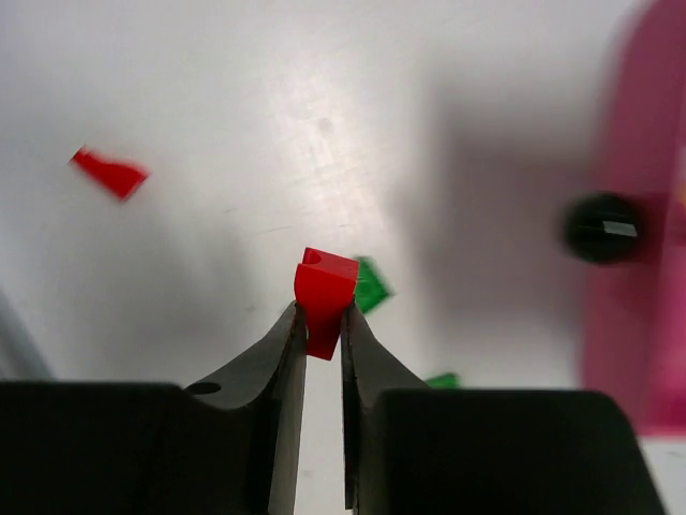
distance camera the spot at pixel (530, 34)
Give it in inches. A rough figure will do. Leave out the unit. 11
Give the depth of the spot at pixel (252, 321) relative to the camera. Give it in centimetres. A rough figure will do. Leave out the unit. 27
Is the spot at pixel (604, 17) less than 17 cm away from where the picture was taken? Nope
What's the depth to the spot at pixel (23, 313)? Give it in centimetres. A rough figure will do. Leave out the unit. 24
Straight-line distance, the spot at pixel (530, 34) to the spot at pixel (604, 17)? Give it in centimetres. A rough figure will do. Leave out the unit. 6
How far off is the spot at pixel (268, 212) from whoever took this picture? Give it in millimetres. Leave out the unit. 259
